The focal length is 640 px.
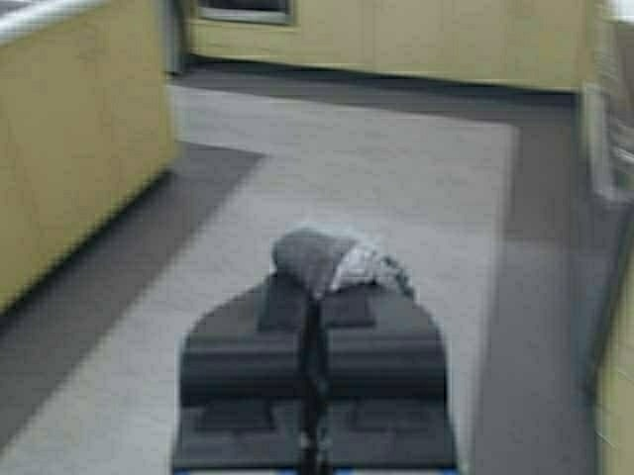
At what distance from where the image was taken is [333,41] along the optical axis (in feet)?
11.205

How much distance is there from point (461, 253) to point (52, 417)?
134.4 centimetres

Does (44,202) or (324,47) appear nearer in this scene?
(44,202)

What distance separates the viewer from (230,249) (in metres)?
2.207

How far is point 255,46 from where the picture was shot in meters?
3.534

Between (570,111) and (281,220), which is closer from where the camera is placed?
(281,220)

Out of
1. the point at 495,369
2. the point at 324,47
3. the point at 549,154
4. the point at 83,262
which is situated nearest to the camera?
the point at 495,369

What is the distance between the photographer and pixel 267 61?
11.741 ft

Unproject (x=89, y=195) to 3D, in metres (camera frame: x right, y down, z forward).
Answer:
(-0.853, -0.096, 2.162)

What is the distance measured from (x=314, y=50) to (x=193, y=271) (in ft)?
5.866

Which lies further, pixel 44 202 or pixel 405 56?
pixel 405 56

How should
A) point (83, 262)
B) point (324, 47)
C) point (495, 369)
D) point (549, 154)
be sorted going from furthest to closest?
point (324, 47)
point (549, 154)
point (83, 262)
point (495, 369)

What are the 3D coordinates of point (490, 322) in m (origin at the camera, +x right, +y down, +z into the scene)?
(0.450, 0.297, 1.904)

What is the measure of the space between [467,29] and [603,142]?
174.9 cm

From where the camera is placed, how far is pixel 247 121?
10.145 feet

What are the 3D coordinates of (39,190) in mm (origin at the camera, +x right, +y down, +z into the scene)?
(-920, -101, 1938)

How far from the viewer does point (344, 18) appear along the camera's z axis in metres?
3.341

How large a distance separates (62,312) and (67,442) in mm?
511

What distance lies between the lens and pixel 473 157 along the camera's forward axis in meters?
2.787

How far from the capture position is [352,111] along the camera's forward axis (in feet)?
10.494

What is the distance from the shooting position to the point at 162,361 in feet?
5.799

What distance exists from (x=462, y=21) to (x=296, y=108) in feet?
3.093

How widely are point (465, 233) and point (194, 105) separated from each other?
5.427ft
